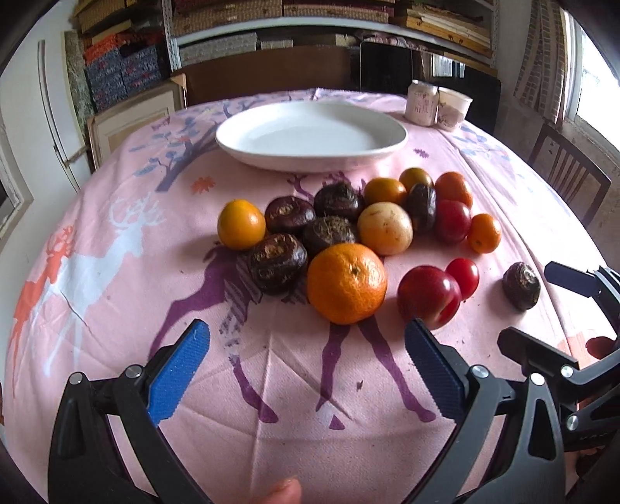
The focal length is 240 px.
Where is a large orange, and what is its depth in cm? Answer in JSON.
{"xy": [347, 278], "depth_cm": 12.0}
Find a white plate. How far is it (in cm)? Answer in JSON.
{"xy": [302, 137], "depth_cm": 31.2}
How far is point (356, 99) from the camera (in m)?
0.483
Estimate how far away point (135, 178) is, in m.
0.273
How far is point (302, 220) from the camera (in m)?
0.180
